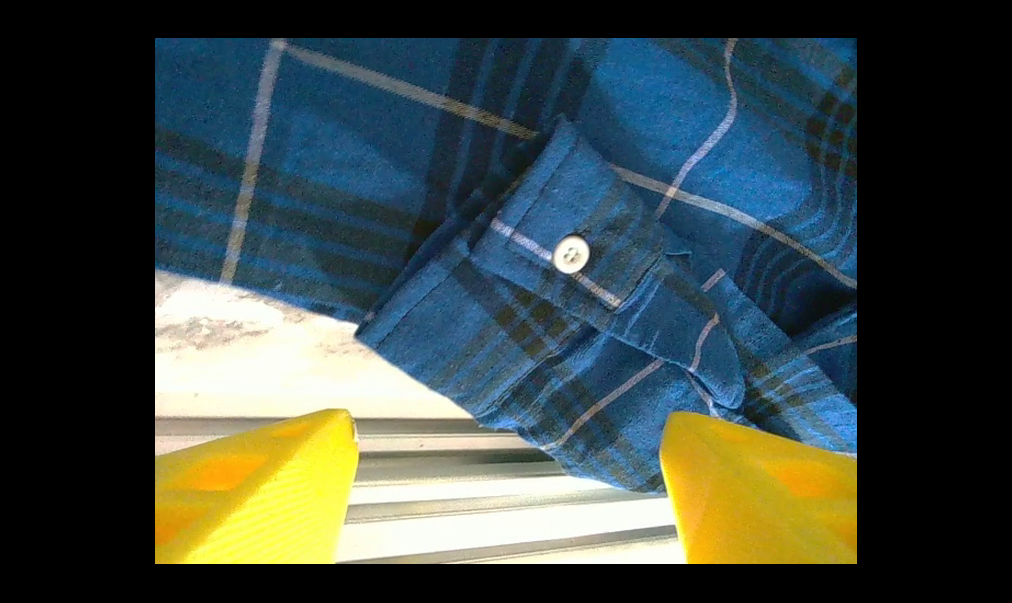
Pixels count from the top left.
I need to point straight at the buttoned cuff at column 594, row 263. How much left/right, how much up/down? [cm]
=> right 2.8 cm, up 1.2 cm
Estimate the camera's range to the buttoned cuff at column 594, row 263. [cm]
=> 14.4 cm
